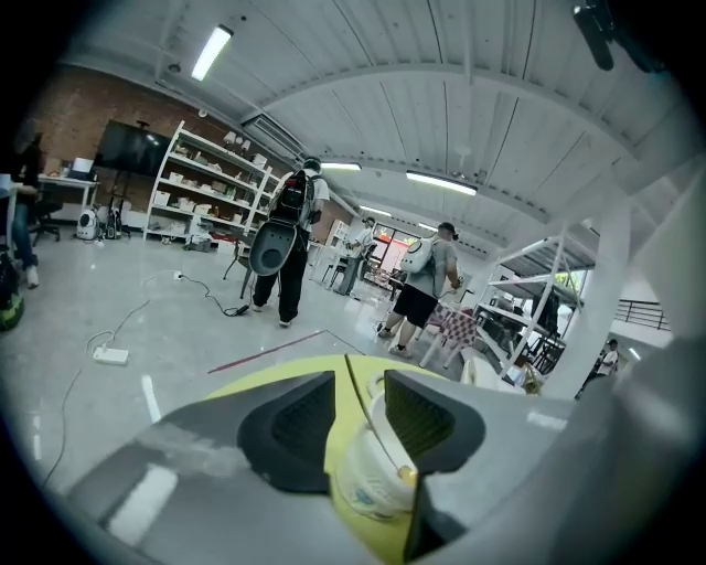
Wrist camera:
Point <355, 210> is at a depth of 196.4 in.
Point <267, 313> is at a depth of 60.1 in.
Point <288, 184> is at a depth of 44.1 in.
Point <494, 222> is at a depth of 109.5 in.
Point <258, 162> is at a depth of 101.6 in.
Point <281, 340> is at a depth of 50.1 in.
